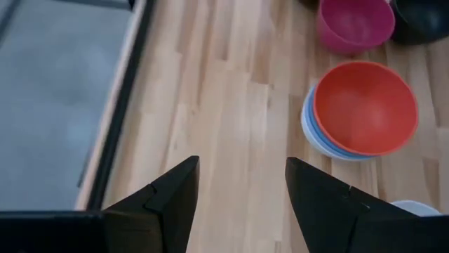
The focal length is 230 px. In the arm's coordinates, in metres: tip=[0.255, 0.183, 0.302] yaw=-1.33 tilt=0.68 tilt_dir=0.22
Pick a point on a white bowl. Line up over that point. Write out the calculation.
White bowl: pixel (418, 208)
Spot straight below the gripper: (230, 195)
Error right in the image: about 0.289 m
Error up in the image: about -0.024 m
Image right, in the arm's axes = (cos(yaw), sin(yaw)) = (cos(-1.33), sin(-1.33)) = (0.238, -0.971)
Image up, in the arm's axes = (-sin(yaw), cos(yaw)) = (0.971, 0.238)
Move = error right * image right + error up * image up = 0.289 * (0.238, -0.971) + (-0.024) * (0.971, 0.238) = (0.045, -0.286) m
Goal = tip + move = (0.255, 0.183) + (0.045, -0.286) = (0.300, -0.103) m
Distance to move = sqrt(0.045^2 + (-0.286)^2) = 0.290 m
Lined up already (within 0.02 m)? 0.290 >= 0.02, so no
